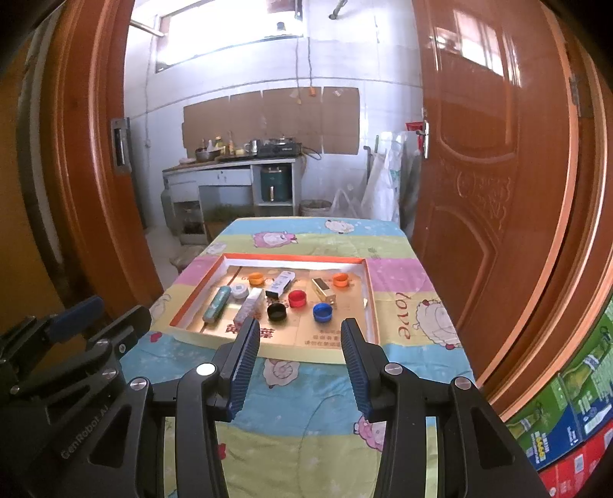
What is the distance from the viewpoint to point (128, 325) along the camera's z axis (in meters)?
0.109

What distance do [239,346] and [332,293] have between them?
0.296 metres

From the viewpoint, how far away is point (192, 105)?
1.884m

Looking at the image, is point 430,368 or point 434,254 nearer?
point 430,368

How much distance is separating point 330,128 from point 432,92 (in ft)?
4.377

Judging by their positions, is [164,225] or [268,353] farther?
[164,225]

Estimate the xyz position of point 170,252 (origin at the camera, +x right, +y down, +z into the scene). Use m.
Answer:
(-1.242, -0.093, 1.992)

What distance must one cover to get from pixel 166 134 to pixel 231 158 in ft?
4.058

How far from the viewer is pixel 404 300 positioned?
394 mm

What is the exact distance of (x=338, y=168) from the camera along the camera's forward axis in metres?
2.033

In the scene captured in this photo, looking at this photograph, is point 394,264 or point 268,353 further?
point 394,264

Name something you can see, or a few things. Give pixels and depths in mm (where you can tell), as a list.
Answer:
- teal tube [216,303]: 374 mm
- shallow orange-rimmed box lid [373,307]: 340 mm
- clear speckled tube [248,305]
- gold box [322,290]: 389 mm

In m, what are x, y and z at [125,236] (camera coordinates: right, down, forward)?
(-0.302, -0.044, 0.319)

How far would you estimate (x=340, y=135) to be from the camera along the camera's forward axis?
1.926 meters

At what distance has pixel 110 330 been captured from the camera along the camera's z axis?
0.309 feet

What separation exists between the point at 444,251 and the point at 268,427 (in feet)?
2.851

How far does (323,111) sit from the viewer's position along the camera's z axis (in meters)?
1.832

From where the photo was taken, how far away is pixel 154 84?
5.682ft
